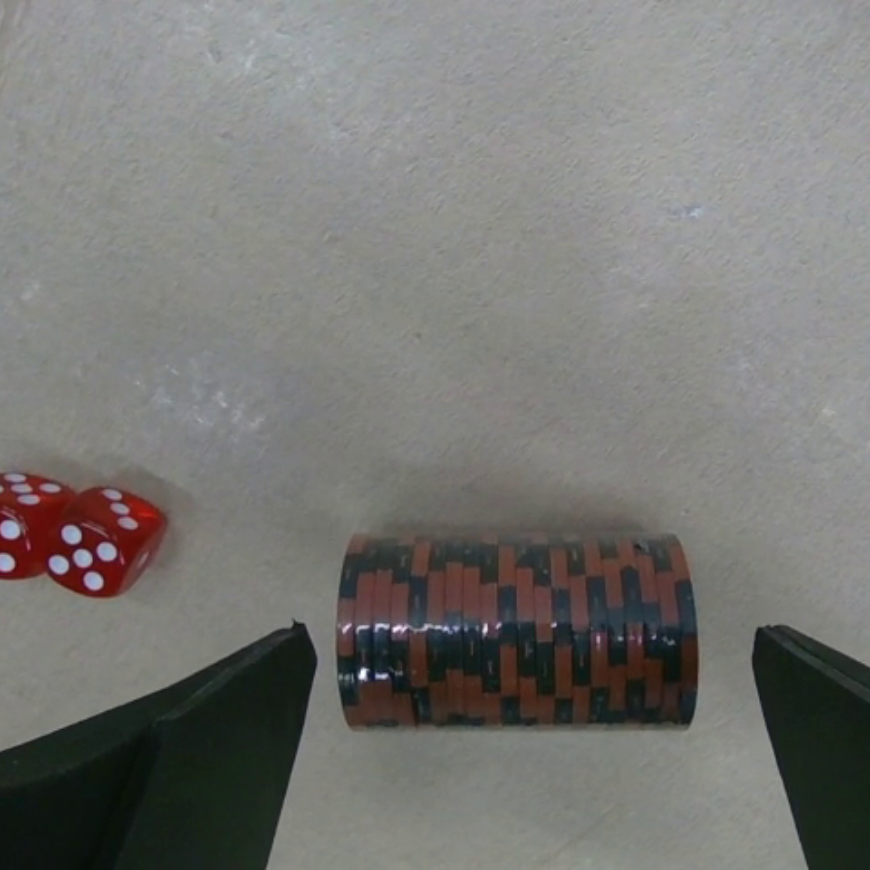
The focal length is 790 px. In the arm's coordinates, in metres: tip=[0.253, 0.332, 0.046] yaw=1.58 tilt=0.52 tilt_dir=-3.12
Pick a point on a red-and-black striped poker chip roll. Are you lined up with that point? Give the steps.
Red-and-black striped poker chip roll: pixel (515, 631)
Going straight down, the gripper lands at: (532, 638)
Error right in the image ≈ -0.003 m
Error up in the image ≈ 0.002 m
Image right, in the arm's axes = (cos(yaw), sin(yaw)) = (cos(1.58), sin(1.58)) = (-0.009, 1.000)
Image up, in the arm's axes = (-sin(yaw), cos(yaw)) = (-1.000, -0.009)
Move = error right × image right + error up × image up = -0.003 × (-0.009, 1.000) + 0.002 × (-1.000, -0.009) = (-0.002, -0.003) m
Target = tip + move = (0.253, 0.332) + (-0.002, -0.003) = (0.251, 0.329) m
Length of the move = √((-0.002)² + (-0.003)²) = 0.004 m
Lined up (within 0.02 m)? 0.004 < 0.02, so yes
